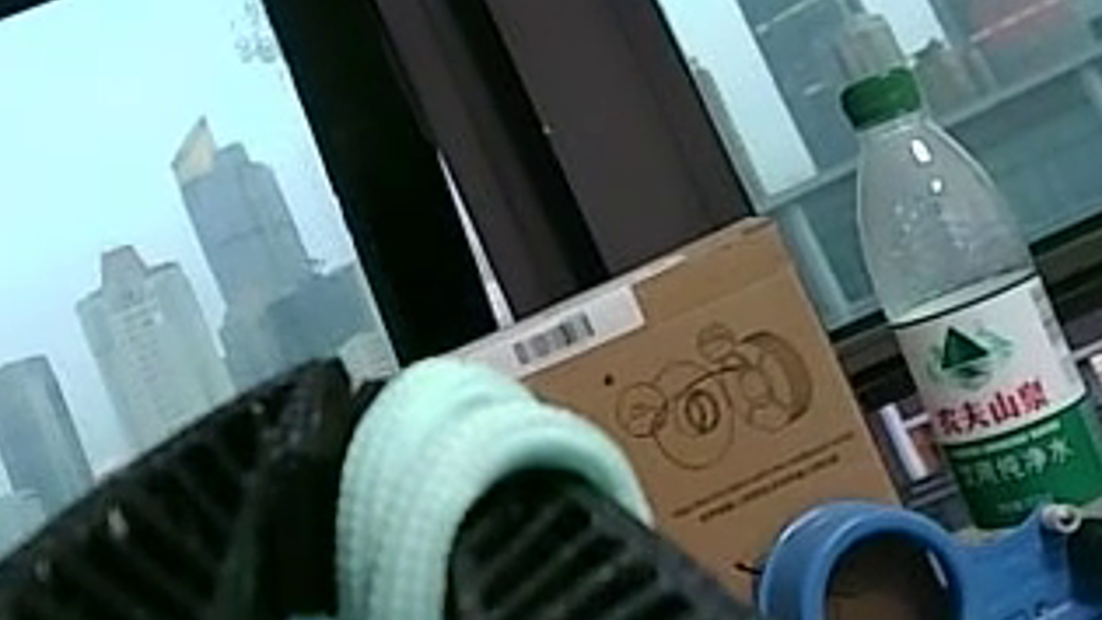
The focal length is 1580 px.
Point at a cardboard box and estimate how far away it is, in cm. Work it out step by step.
Pixel: (697, 355)
Edge pixels: (616, 283), (753, 578)
Apparent span = sqrt((753 - 616)^2 + (578 - 283)^2) = 325 px
Actual span ≈ 8.7 cm
Distance from the camera = focal length * actual span / apparent span = 1580 * 8.7 / 325 = 42.3 cm
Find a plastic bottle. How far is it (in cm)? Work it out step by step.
Pixel: (1016, 432)
Edge pixels: (871, 75), (1045, 499)
Apparent span = sqrt((1045 - 871)^2 + (499 - 75)^2) = 458 px
Actual span ≈ 13.1 cm
Distance from the camera = focal length * actual span / apparent span = 1580 * 13.1 / 458 = 45.2 cm
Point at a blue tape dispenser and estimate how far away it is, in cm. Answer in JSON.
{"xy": [1033, 607], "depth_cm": 41.3}
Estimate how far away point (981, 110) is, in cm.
69.0
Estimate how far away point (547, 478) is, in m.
0.12
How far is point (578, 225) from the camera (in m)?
0.51
